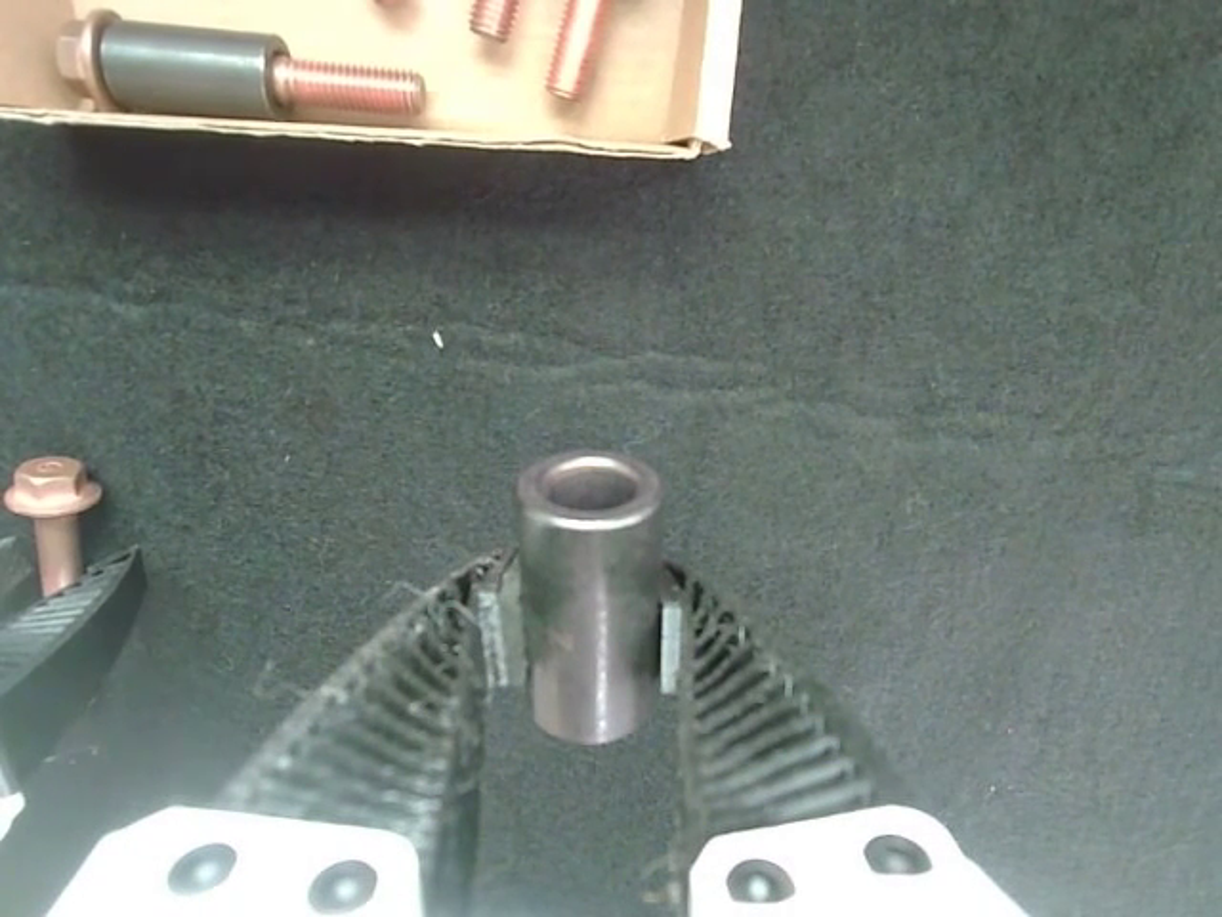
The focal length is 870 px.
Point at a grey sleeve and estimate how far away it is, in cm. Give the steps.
Pixel: (589, 595)
Edge pixels: (588, 451), (595, 743)
Size in pixels = sqrt((595 - 588)**2 + (743 - 451)**2) = 292 px
Real size ~ 4.2 cm
Depth = focal length * real size / size in pixels = 870 * 4.2 / 292 = 12.5 cm
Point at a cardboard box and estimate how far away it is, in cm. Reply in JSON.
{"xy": [384, 128], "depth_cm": 17.8}
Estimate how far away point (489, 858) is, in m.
0.270
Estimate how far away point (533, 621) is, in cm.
12.0
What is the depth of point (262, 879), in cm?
7.3
